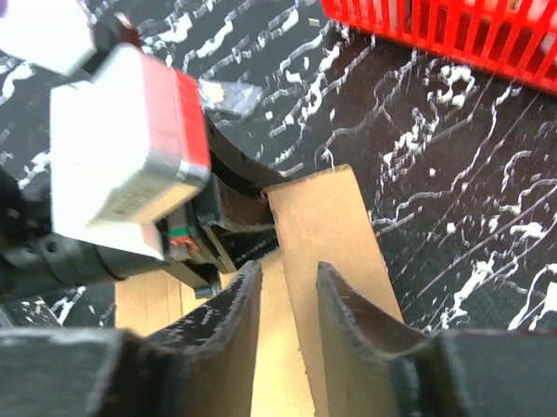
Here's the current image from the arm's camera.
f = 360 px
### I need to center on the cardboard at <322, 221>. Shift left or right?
Right.

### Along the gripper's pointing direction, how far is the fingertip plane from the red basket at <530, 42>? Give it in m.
0.181 meters in the pointing direction.

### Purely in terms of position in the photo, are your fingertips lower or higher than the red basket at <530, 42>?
The fingertips are lower in the photo.

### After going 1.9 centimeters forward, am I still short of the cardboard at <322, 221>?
yes

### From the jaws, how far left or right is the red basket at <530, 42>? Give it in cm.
About 16.9 centimeters right.

